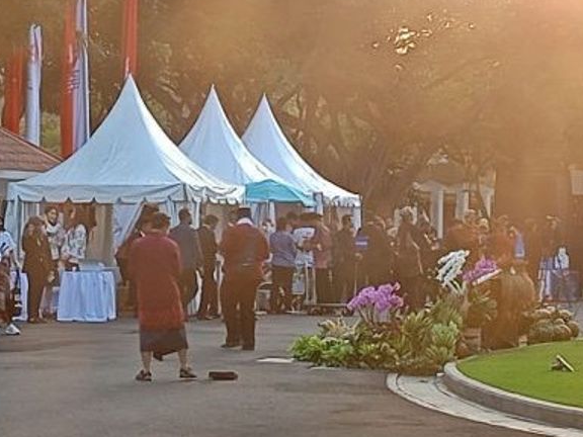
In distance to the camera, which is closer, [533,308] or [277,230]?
[533,308]

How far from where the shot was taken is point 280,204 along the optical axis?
109ft

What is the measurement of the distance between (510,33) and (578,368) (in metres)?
27.5

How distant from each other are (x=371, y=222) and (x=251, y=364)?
34.9ft

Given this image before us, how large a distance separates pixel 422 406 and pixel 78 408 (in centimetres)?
304

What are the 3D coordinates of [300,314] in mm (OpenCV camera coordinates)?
(153, 1715, 28497)

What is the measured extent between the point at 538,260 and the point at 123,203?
29.6ft

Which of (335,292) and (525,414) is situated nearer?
(525,414)

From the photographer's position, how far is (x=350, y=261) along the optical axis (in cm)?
2959

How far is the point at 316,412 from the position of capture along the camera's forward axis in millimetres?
13480

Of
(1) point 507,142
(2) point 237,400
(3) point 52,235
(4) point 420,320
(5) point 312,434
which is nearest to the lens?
(5) point 312,434

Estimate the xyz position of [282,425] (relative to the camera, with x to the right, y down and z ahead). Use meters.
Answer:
(-0.07, 1.63, 12.48)

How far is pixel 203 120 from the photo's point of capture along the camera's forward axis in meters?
31.5

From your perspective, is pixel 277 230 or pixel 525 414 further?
pixel 277 230

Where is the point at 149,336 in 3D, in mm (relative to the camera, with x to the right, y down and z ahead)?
(-1400, 1161, 15596)

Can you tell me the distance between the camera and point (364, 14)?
1672 inches

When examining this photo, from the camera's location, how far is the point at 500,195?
168 ft

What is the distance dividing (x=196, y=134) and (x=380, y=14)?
1235 centimetres

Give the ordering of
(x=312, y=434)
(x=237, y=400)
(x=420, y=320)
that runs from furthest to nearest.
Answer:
(x=420, y=320), (x=237, y=400), (x=312, y=434)

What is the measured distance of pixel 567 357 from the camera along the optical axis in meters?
17.8

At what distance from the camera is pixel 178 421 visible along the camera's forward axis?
12.6 meters

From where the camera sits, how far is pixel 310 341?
18.6m

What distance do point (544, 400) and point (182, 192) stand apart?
13568mm
